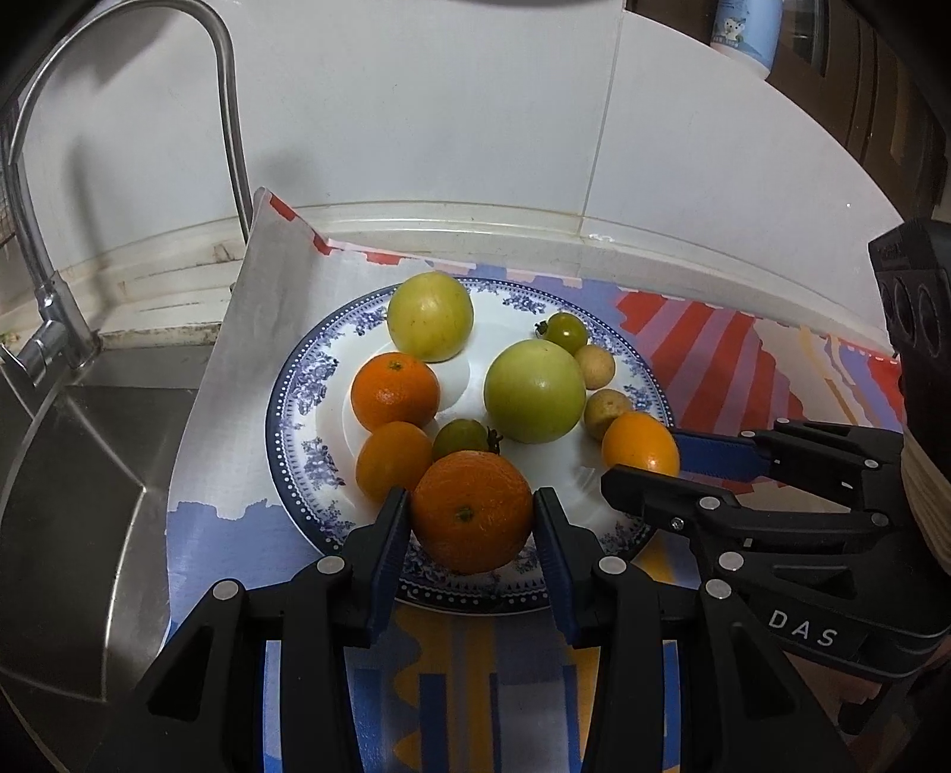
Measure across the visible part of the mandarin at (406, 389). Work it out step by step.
True size ≈ 4.3 cm
Edges: (349, 394), (440, 387)
Size in pixels = √((440 - 349)² + (394 - 387)²) = 91 px
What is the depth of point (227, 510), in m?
0.159
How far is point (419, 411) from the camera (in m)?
0.163
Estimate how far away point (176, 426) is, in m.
0.192
